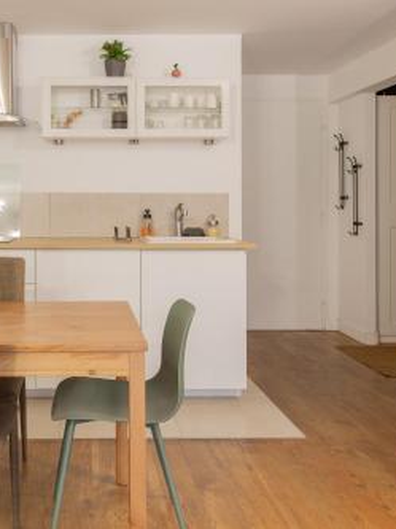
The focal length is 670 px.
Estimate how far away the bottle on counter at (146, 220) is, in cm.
478.1
